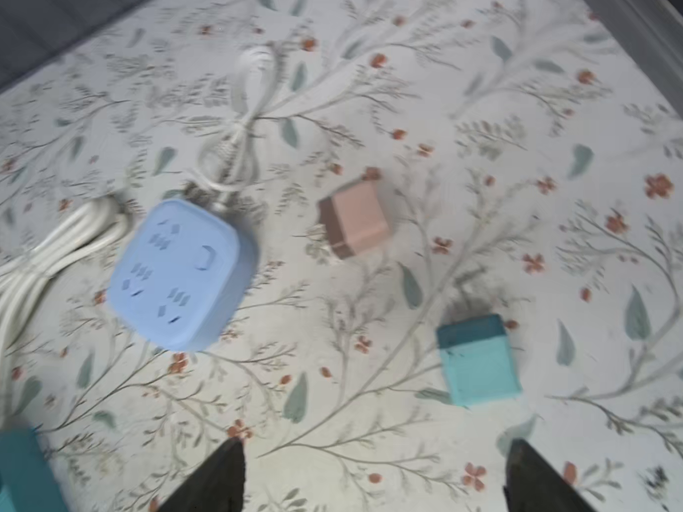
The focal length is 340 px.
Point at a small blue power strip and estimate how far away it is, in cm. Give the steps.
Location: (186, 268)
Opposite edges: (128, 245), (235, 310)
Apparent span = √((235 - 128)² + (310 - 245)²) = 125 px
Actual span ≈ 10.1 cm
Depth = focal length × actual span / apparent span = 340 × 10.1 / 125 = 27.5 cm
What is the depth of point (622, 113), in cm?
23.9
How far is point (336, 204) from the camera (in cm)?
24.0
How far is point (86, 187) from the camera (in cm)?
33.8
